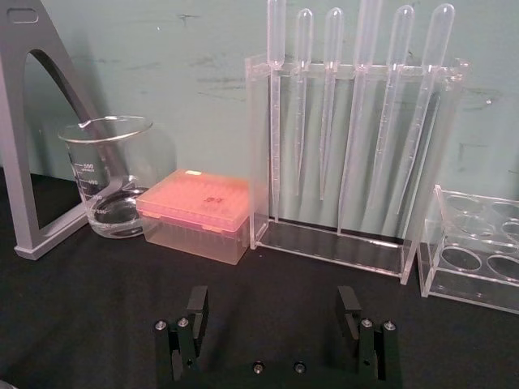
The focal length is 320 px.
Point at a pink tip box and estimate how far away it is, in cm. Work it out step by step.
Location: (193, 212)
Edge pixels: (136, 204), (248, 223)
Size in the image = √((248 - 136)² + (223 - 204)²) = 114 px
Real size ≈ 11.8 cm
Distance from the camera = focal length · real size / size in the image = 320 · 11.8 / 114 = 33.1 cm
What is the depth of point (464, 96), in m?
0.267
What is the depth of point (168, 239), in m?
0.337
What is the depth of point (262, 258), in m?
0.324
